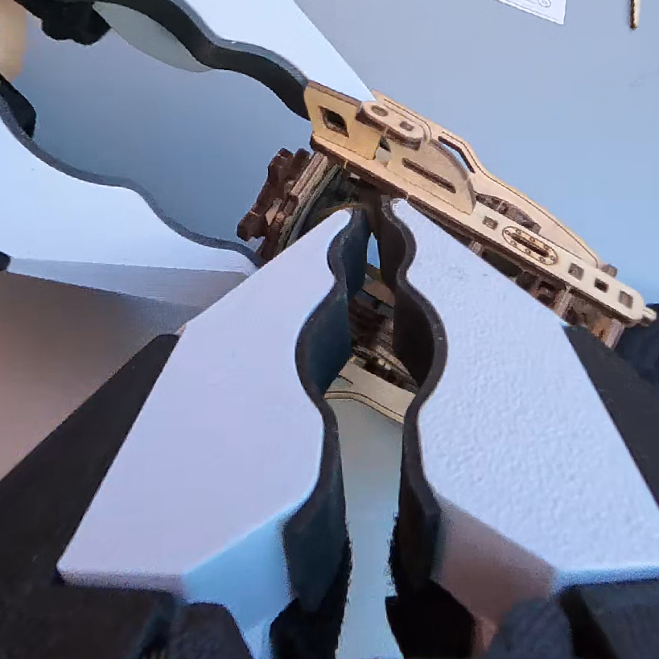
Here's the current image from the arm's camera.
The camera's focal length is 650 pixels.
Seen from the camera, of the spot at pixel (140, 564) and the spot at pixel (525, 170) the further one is the spot at pixel (525, 170).
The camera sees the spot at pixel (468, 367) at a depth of 8.9cm.
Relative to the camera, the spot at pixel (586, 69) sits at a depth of 26.2cm.
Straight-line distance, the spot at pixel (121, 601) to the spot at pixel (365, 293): 9.2cm.
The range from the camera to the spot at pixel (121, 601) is 6.7cm.
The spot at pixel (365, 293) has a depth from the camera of 14.7cm.
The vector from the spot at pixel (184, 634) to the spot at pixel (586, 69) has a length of 27.4cm.
